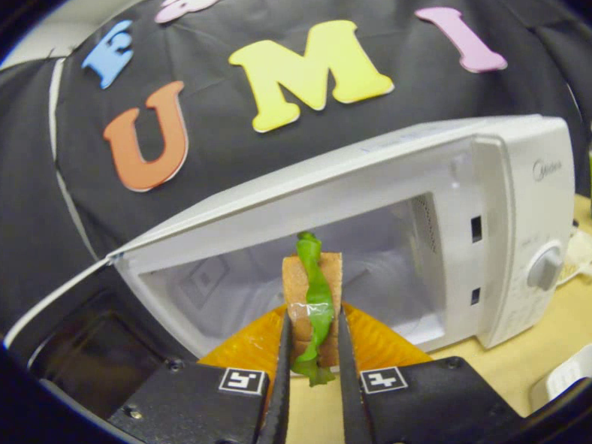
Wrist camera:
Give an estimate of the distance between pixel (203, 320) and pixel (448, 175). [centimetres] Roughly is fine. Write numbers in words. Twenty-five centimetres
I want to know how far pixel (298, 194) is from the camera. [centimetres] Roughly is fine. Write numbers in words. Thirteen centimetres
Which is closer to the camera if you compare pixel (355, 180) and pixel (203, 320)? Pixel (355, 180)
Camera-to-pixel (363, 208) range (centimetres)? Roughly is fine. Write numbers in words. Thirteen centimetres
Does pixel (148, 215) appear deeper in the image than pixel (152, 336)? No
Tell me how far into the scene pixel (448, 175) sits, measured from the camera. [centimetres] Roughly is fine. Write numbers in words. Twelve centimetres
